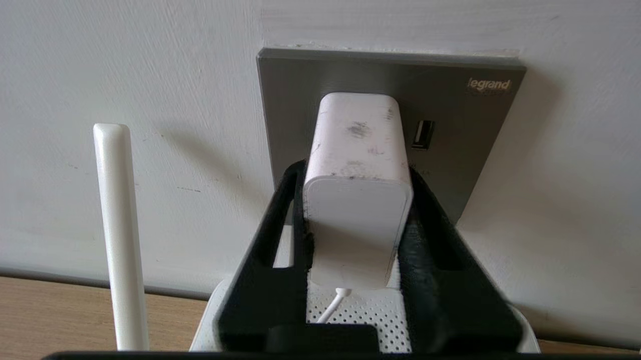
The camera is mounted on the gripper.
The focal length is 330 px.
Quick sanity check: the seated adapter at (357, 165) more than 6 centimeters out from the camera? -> yes
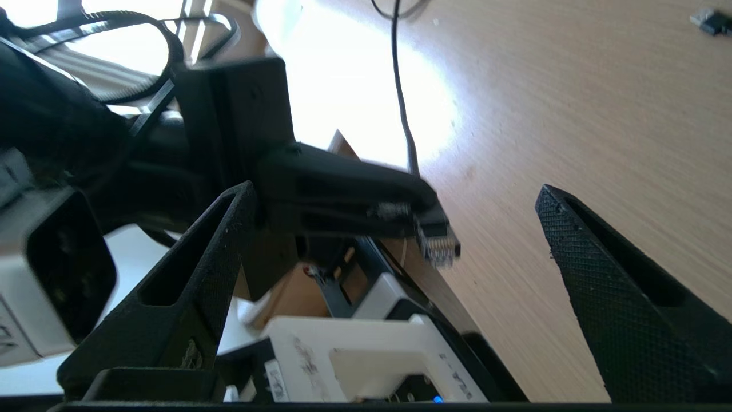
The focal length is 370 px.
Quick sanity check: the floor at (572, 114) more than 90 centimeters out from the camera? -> no
